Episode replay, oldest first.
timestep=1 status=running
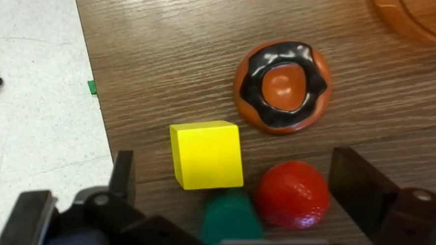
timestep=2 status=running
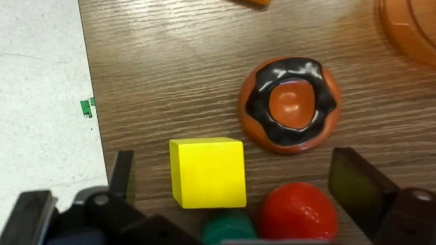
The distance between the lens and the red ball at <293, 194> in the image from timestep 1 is 217 millimetres.
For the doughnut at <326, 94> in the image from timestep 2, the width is 58 millimetres.
